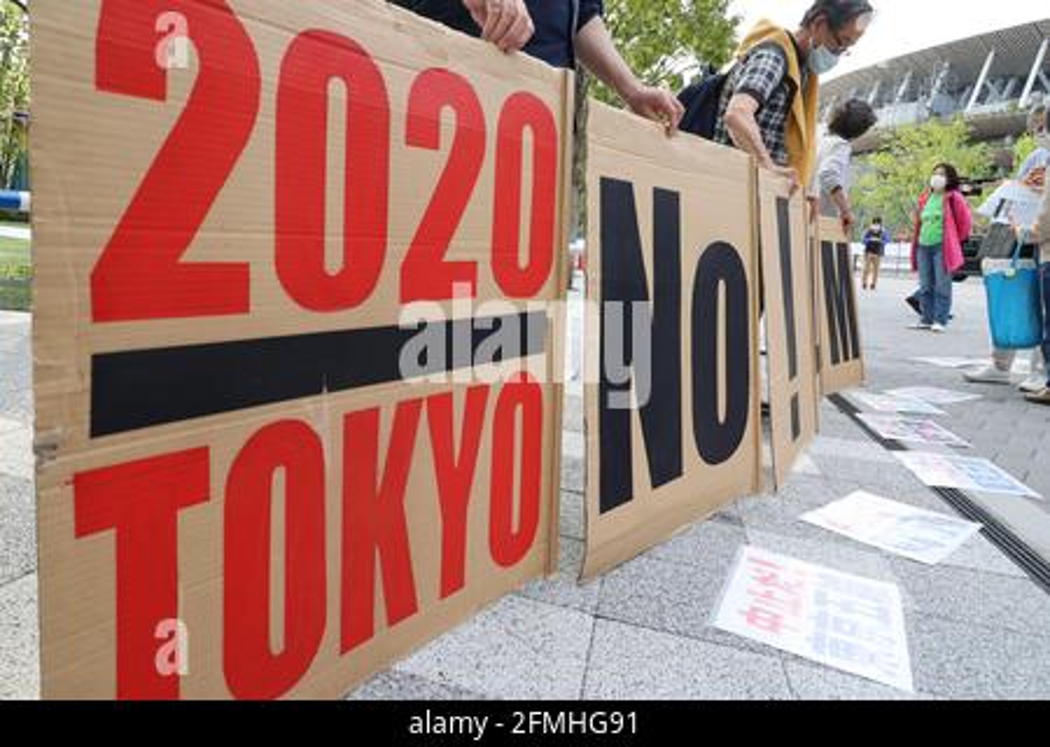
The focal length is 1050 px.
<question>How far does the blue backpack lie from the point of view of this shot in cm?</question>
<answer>Roughly 388 centimeters</answer>
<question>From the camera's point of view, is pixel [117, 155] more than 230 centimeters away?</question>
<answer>No</answer>
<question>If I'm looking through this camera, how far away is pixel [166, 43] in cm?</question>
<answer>Roughly 164 centimeters</answer>
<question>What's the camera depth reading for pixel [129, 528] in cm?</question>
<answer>Roughly 165 centimeters</answer>
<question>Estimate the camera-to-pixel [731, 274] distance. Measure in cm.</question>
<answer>Roughly 308 centimeters</answer>
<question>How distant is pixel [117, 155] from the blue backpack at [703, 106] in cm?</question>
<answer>Roughly 270 centimeters</answer>
